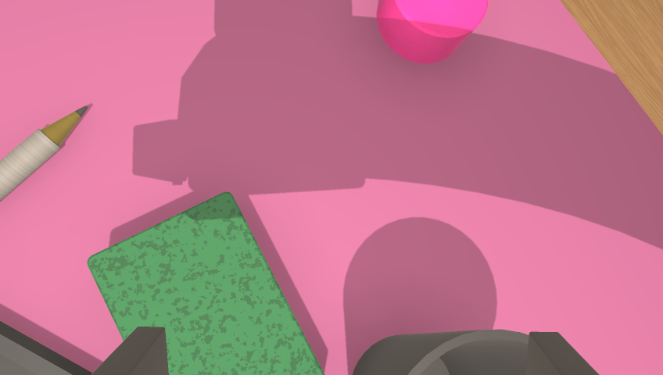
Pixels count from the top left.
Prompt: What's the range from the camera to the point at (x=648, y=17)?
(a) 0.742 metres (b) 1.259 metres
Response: (b) 1.259 metres

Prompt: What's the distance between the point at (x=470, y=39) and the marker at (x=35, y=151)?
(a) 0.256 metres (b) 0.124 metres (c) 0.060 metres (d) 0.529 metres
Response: (a) 0.256 metres

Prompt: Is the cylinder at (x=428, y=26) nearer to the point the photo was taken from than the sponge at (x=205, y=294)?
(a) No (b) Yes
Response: (a) No

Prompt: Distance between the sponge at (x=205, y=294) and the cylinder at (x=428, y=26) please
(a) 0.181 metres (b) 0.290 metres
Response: (a) 0.181 metres

